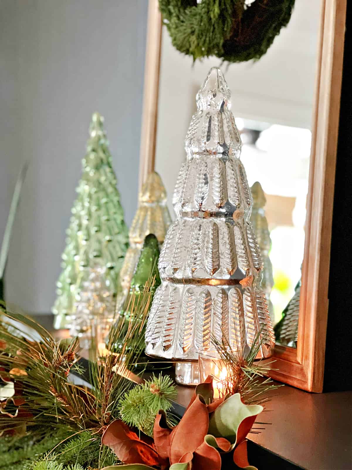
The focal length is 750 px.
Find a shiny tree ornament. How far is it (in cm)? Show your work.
Pixel: (209, 244)
Edges: (197, 359), (218, 70)
Size in pixels = sqrt((218 - 197)^2 + (359 - 70)^2) = 290 px
True size: about 30.2 cm
Depth = focal length * true size / size in pixels = 750 * 30.2 / 290 = 78.1 cm
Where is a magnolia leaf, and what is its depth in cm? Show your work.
Pixel: (189, 431)
Edges: (172, 463), (204, 400)
Size in pixels = sqrt((204 - 172)^2 + (463 - 400)^2) = 71 px
True size: about 5.9 cm
Depth = focal length * true size / size in pixels = 750 * 5.9 / 71 = 62.3 cm
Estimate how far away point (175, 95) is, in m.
1.102
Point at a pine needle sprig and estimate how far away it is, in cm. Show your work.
Pixel: (244, 371)
Edges: (222, 335), (262, 403)
Size in pixels = sqrt((262 - 222)^2 + (403 - 335)^2) = 79 px
True size: about 7.0 cm
Depth = focal length * true size / size in pixels = 750 * 7.0 / 79 = 66.5 cm
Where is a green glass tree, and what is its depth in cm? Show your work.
Pixel: (91, 227)
Edges: (69, 327), (103, 118)
Size in pixels = sqrt((103 - 69)^2 + (327 - 118)^2) = 212 px
True size: about 33.8 cm
Depth = focal length * true size / size in pixels = 750 * 33.8 / 212 = 119.6 cm
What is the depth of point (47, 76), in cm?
153.8
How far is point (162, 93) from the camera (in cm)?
114.1
